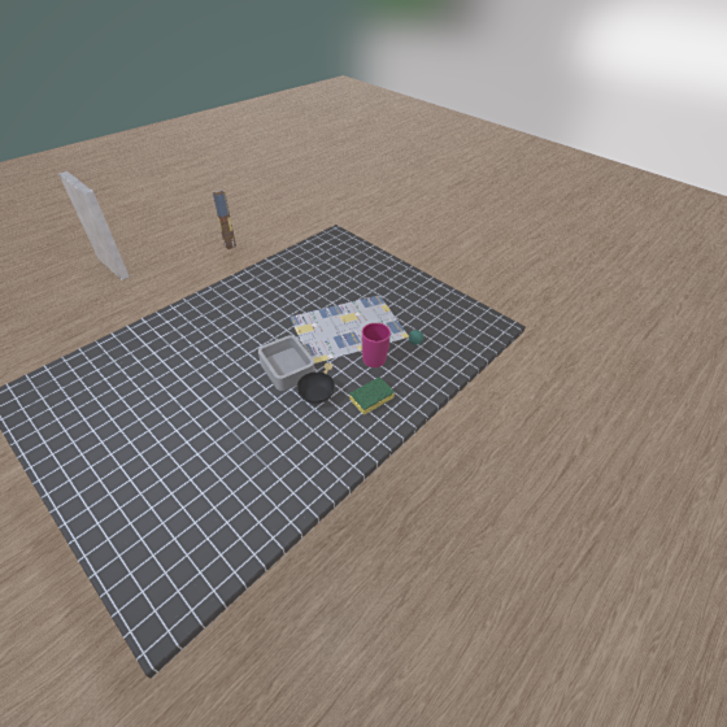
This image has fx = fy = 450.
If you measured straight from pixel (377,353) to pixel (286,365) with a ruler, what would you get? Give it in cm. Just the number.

25

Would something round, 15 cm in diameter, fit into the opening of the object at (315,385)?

No.

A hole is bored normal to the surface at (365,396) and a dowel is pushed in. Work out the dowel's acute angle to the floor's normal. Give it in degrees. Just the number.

1

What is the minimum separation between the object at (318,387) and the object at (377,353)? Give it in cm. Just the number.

11

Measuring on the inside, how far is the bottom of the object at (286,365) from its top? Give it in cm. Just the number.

4

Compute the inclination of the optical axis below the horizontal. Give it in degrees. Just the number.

46

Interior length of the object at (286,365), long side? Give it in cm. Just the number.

12

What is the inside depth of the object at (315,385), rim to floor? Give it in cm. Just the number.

3

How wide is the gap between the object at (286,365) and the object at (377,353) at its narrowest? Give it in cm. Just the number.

13

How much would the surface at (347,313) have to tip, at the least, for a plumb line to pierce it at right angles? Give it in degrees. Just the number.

0

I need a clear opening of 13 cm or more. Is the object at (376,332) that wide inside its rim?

No.

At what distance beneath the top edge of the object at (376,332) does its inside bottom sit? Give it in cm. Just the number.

10

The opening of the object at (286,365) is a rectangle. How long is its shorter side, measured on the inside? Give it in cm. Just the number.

9

